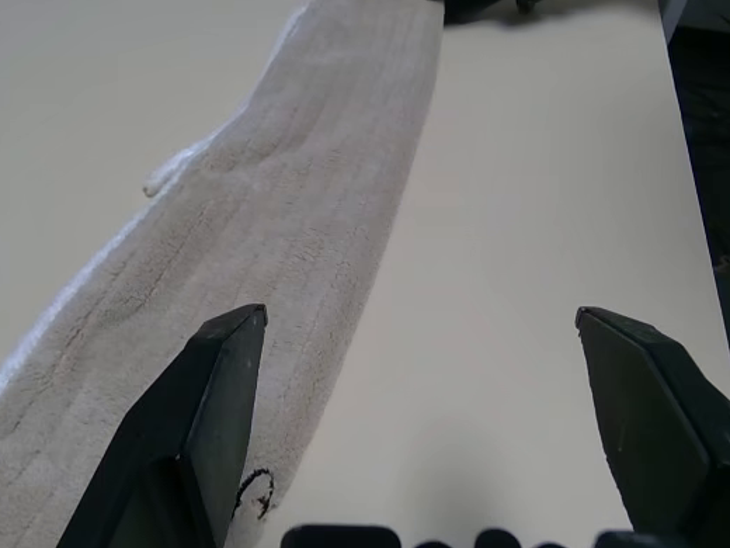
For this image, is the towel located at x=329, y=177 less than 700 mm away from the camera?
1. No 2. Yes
2.
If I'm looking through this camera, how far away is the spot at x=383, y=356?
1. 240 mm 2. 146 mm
1.
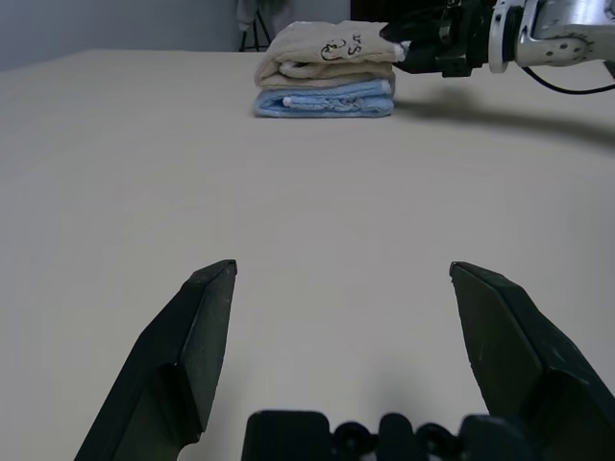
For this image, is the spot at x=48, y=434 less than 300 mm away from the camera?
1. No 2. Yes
2.
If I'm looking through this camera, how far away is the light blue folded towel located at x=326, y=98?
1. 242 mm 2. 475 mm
2.
